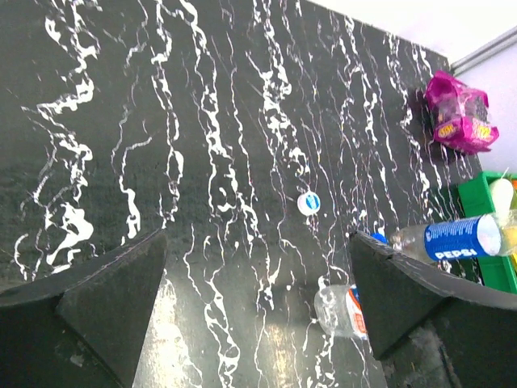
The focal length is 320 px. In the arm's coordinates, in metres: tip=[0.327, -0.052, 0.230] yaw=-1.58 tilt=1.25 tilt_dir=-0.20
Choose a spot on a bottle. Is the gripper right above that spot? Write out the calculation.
Bottle: at (489, 234)
Spot straight below the gripper: (154, 274)
Gap right in the picture ≈ 0.378 m
Gap up in the picture ≈ 0.058 m
Picture right, in the arm's axes = (cos(yaw), sin(yaw)) = (cos(-1.58), sin(-1.58)) = (-0.009, -1.000)
Picture up, in the arm's axes = (-sin(yaw), cos(yaw)) = (1.000, -0.009)
Move = gap right · picture right + gap up · picture up = 0.378 · (-0.009, -1.000) + 0.058 · (1.000, -0.009) = (0.055, -0.379) m
Goal = tip + move = (0.327, -0.052) + (0.055, -0.379) = (0.382, -0.431) m
Distance to move = √(0.055² + (-0.379)²) = 0.383 m
Lined up (within 0.02 m)? 0.383 ≥ 0.02, so no
